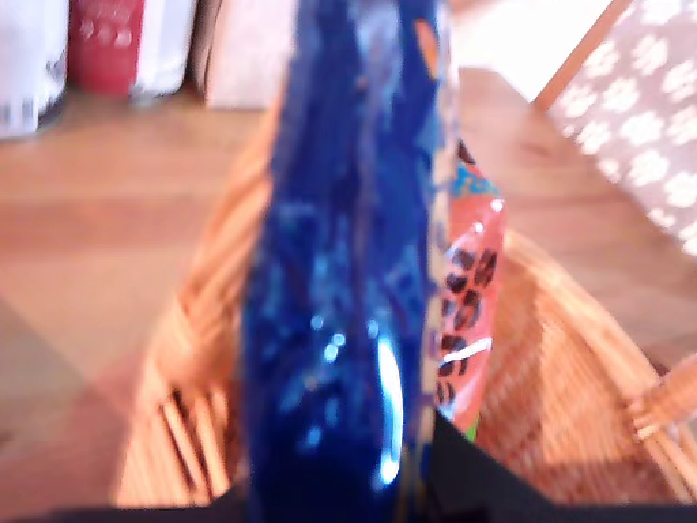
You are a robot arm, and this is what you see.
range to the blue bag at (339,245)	7.3 centimeters
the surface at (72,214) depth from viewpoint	35.2 centimeters
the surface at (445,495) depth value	8.1 centimeters
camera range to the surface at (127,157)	40.2 centimeters
